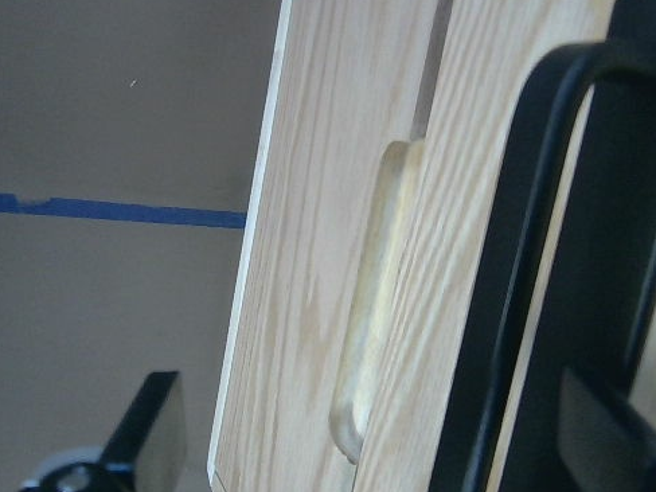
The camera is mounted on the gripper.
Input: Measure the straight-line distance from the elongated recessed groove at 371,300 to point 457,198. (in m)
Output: 0.062 m
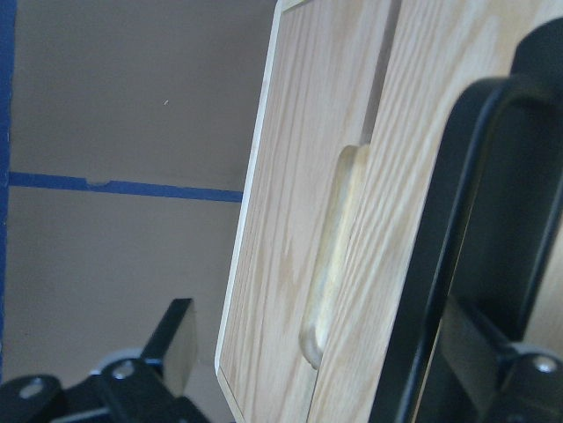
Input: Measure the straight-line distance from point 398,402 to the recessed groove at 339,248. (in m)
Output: 0.098 m
